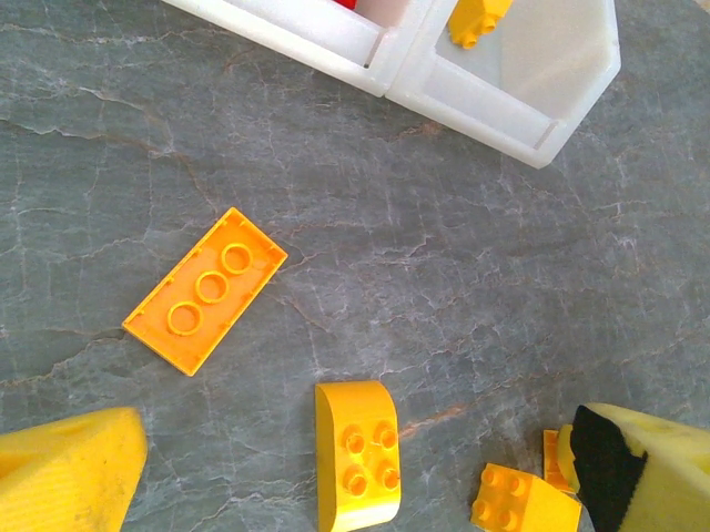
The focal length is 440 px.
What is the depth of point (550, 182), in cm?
31.9
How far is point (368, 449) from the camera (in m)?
0.184
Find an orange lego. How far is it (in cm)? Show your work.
Position in the image: (189, 313)
Endpoints: (156, 350), (258, 228)
Apparent size = √((258 − 156)² + (350 − 228)²) = 159 px
Real size ≈ 6.3 cm
Depth = focal length × real size / apparent size = 440 × 6.3 / 159 = 17.4 cm
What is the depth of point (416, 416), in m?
0.223
